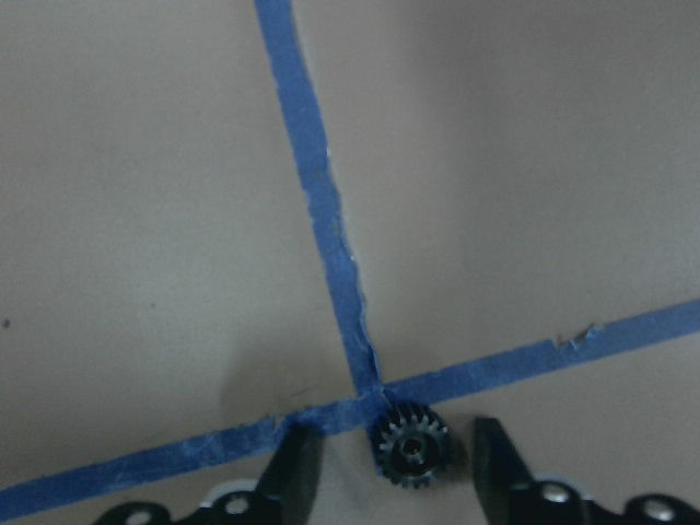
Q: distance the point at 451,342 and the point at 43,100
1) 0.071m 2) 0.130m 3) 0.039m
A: 2) 0.130m
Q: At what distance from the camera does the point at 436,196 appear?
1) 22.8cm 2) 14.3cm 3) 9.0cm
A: 2) 14.3cm
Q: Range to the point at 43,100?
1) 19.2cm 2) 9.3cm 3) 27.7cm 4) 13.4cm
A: 4) 13.4cm
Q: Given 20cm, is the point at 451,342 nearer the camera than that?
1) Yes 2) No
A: 1) Yes
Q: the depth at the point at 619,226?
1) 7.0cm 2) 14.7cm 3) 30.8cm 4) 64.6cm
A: 2) 14.7cm
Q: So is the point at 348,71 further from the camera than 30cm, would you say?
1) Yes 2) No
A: 2) No
